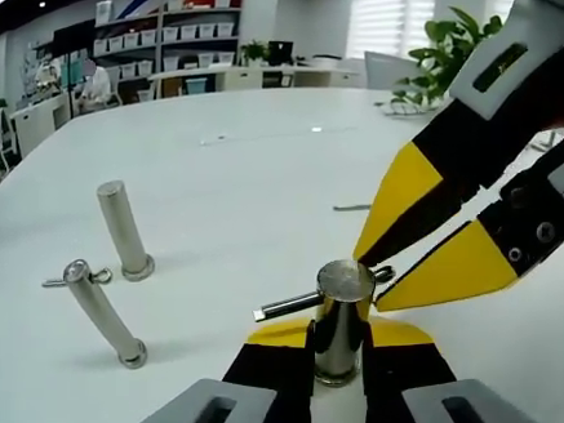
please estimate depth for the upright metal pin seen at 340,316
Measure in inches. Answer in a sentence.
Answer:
Seen from the camera, the upright metal pin seen at 340,316 lies at a depth of 3.4 in.
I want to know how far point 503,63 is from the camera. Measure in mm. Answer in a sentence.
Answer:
From the lens, point 503,63 is about 59 mm away.
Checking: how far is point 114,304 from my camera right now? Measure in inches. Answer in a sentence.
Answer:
From where the picture was taken, point 114,304 is about 5.8 in away.
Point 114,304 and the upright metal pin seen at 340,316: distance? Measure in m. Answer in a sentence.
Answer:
The direct distance between point 114,304 and the upright metal pin seen at 340,316 works out to 0.148 m.
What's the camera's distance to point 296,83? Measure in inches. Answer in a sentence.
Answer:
Point 296,83 lies at roughly 143.6 in from the camera.
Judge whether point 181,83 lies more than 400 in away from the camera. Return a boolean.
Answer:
false
